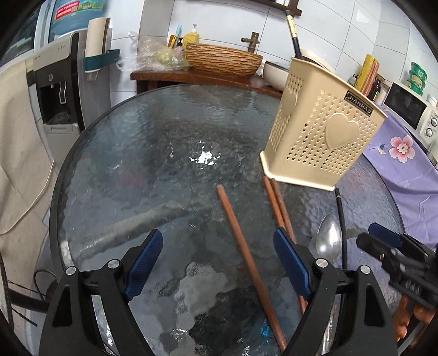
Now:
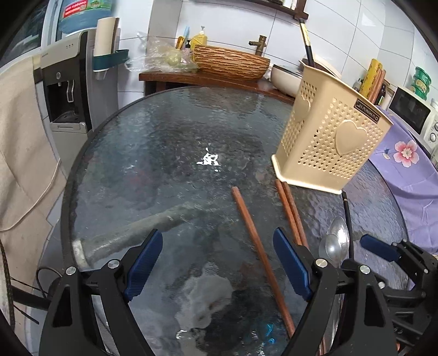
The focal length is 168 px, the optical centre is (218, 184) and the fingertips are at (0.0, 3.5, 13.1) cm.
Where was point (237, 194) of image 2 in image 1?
[222, 192]
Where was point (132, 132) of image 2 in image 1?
[120, 132]
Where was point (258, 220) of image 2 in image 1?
[244, 219]
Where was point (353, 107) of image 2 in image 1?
[343, 99]
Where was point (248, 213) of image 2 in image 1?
[232, 212]
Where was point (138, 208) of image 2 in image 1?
[123, 208]
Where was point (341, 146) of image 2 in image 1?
[331, 141]
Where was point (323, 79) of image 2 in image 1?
[310, 70]
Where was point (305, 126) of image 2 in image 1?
[292, 120]
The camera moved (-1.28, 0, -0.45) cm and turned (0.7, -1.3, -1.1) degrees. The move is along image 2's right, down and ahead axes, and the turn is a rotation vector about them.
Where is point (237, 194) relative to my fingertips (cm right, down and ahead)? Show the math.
In image 1: (222, 192)
Lens distortion: small
Without the rotation = (222, 192) rotated by (-0.7, 1.3, 1.1) degrees = (226, 194)
Disparity in x = 226 − 237 = -11 px
Pixels from centre = 226 − 218 = 8 px
Depth = (focal length × move right − pixels from centre × move ahead) ÷ disparity = (168 × (-1.28) − 8 × (-0.45)) ÷ (-11) = (-215.04 − (-3.6)) ÷ (-11) = -211.44 ÷ (-11) = 19.2 cm
Right of the camera = (x − centre x) × depth ÷ focal length = (237 − 218) × 19.2 ÷ 168 = 2.2 cm
Down from the camera = (y − centre y) × depth ÷ focal length = (194 − 184) × 19.2 ÷ 168 = 1.1 cm
From the fingertips = (right, down, depth) − fingertips = (2.2, 1.1, 19.2) − (0.0, 3.5, 13.1) = (2.2, -2.4, 6.1) cm
Between the fingers? no
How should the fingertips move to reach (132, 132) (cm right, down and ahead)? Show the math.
In image 1: (120, 132)
Lens distortion: too large to triangulate
Depth ≈ 24.5 cm
Right of the camera ≈ -14.3 cm
Down from the camera ≈ -8.7 cm
From the fingertips = (right, down, depth) − fingertips = (-14.3, -8.7, 24.5) − (0.0, 3.5, 13.1) = (-14.3, -12.2, 11.4) cm
Between the fingers? no
